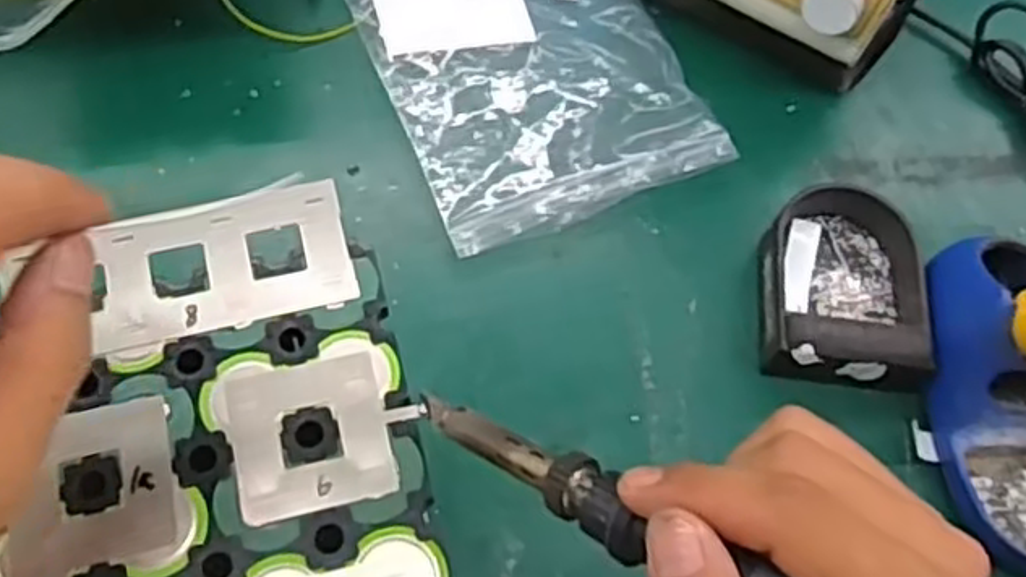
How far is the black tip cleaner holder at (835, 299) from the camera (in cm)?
50.8
